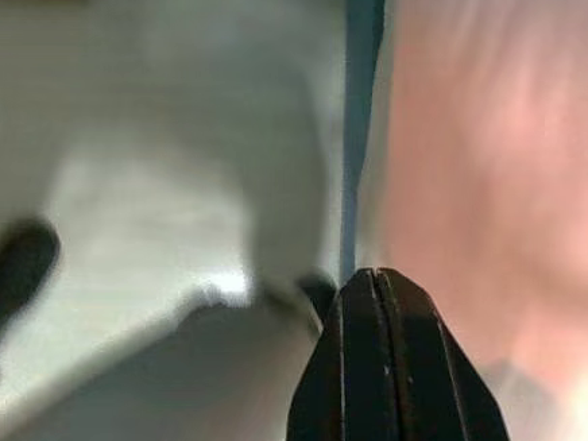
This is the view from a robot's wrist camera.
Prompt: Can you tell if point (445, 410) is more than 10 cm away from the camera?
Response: No.

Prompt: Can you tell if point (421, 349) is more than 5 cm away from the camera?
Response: Yes.

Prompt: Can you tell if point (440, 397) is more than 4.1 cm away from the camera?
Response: Yes.

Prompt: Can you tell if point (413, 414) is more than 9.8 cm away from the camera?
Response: No.

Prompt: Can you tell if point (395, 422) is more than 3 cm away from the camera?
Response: Yes.

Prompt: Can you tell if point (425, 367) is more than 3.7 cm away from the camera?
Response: Yes.

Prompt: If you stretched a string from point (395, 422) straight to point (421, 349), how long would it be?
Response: 1.3 cm.

